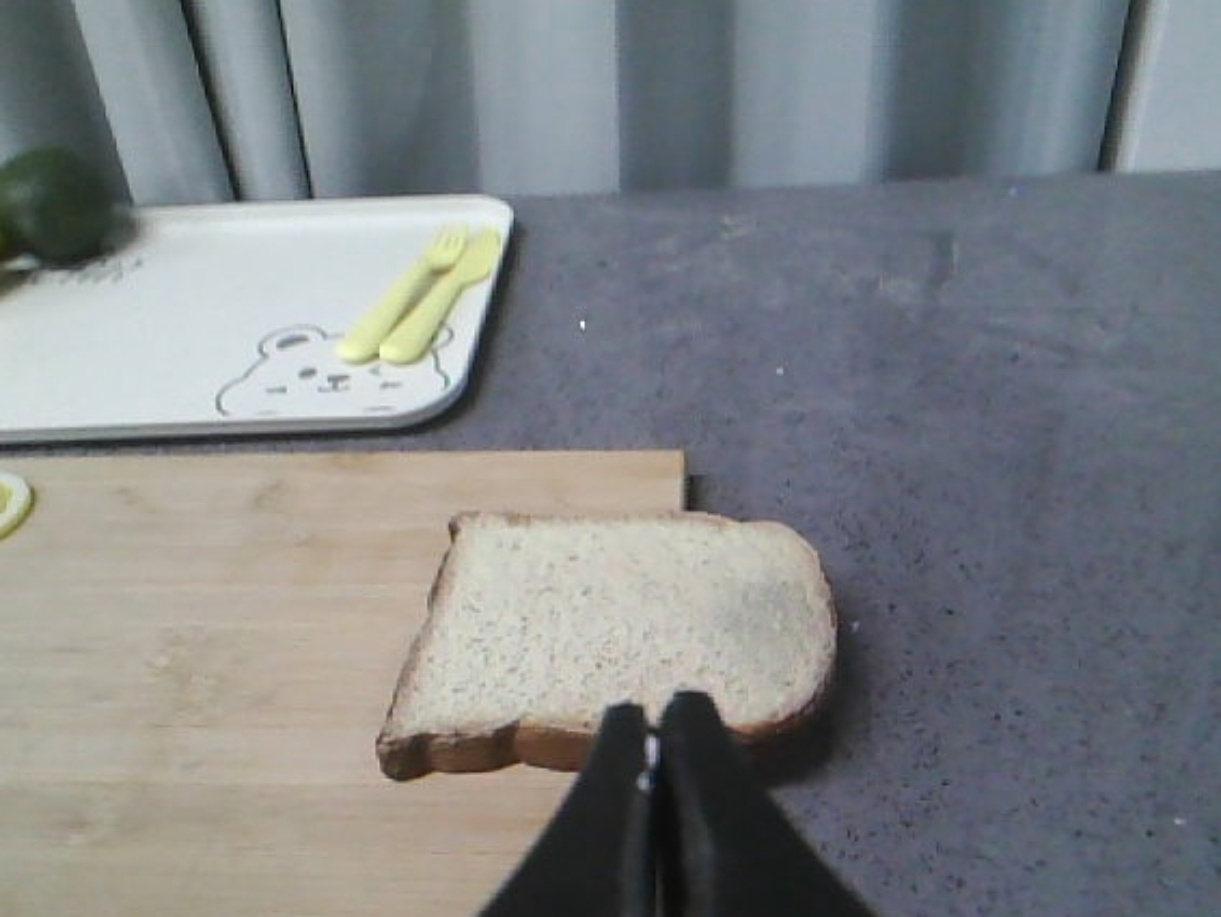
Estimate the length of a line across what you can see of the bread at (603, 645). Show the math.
Physical size: about 13.8 cm
Edge pixels: (411, 647), (836, 643)
Size in pixels = sqrt((836 - 411)^2 + (647 - 643)^2) = 425 px
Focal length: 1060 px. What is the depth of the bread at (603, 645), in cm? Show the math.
Depth = focal length * physical size / size in pixels = 1060 * 13.8 / 425 = 34.4 cm
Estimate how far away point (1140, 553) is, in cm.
41.0
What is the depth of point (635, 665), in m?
0.336
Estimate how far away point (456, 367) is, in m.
0.547
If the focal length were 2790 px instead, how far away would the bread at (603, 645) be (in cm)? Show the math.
Depth = focal length * physical size / size in pixels = 2790 * 13.8 / 425 = 90.6 cm
